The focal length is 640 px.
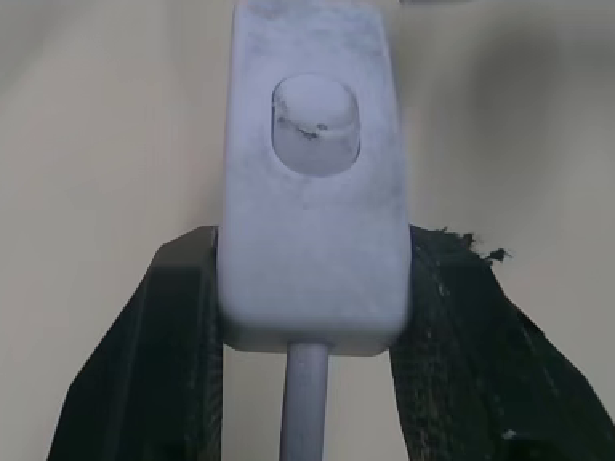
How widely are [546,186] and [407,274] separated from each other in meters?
0.20

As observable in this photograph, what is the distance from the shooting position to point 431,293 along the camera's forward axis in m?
0.08

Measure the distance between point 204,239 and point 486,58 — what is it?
27.0cm

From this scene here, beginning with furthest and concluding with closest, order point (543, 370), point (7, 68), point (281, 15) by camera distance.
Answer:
point (7, 68) > point (281, 15) > point (543, 370)

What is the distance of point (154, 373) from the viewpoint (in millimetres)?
66

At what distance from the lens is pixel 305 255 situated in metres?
0.08

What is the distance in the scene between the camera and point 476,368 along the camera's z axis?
0.07 m

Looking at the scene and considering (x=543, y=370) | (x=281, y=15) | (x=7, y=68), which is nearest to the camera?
(x=543, y=370)

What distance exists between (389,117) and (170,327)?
4.4 cm

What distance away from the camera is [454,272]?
8.0 centimetres

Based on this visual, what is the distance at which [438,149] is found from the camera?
26.7 centimetres

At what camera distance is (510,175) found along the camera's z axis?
0.27 m

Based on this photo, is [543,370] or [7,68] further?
[7,68]

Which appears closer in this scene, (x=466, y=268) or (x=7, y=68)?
(x=466, y=268)

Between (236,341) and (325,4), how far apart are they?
0.06 metres

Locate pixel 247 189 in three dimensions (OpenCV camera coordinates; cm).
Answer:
(-0.8, -0.5, 8.4)

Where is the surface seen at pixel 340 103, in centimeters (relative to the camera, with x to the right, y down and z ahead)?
(0.5, -1.8, 8.9)

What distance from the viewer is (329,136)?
0.285ft

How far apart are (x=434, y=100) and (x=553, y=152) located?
0.182 ft

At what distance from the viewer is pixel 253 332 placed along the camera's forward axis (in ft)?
0.27

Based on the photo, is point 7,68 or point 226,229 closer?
point 226,229

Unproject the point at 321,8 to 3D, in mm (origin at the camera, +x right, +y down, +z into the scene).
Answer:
(2, -36, 101)
